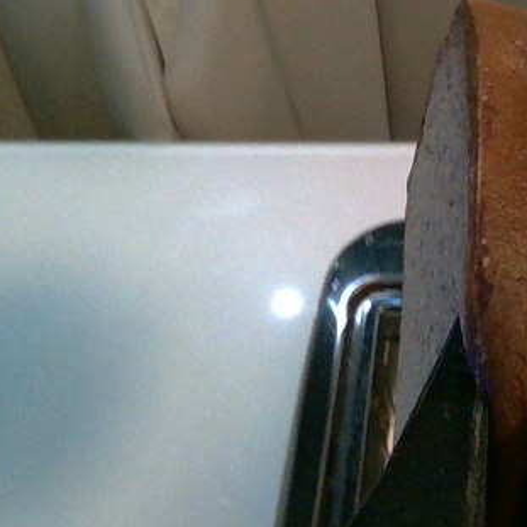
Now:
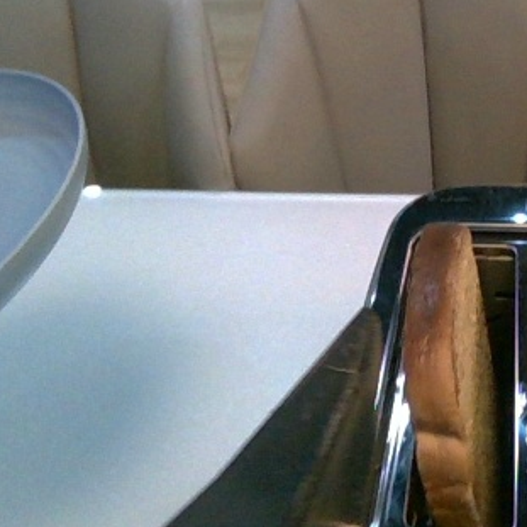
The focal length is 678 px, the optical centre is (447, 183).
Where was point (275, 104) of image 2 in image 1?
[211, 40]
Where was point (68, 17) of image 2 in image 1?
out of view
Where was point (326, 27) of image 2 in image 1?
out of view
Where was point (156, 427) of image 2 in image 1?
[116, 421]
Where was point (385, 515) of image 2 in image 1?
out of view
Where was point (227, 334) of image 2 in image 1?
[179, 315]
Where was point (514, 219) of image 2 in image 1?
hidden
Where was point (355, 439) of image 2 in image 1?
on the gripper
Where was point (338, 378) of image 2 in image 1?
on the gripper
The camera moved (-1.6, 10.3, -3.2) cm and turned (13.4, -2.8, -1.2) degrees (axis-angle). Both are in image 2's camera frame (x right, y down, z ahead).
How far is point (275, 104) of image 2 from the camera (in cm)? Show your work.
Match in image 1: (211, 40)
Lens distortion: small
With the camera's turn undone = (211, 40) rotated by (-13.4, 2.8, 1.2) degrees = (254, 197)
Parallax in y = 197 − 104 = 93 px
Pixels from centre = 197 − 183 = 14 px
Depth = (focal length × move down − pixels from centre × move ahead) ÷ parallax = (678 × 10.3 − 14 × (-3.2)) ÷ 93 = (6983.4 − (-44.8)) ÷ 93 = 7028.2 ÷ 93 = 75.6 cm
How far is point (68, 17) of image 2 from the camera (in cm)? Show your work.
Match in image 1: out of view, so can't triangulate
Estimated depth ≈ 80.6 cm
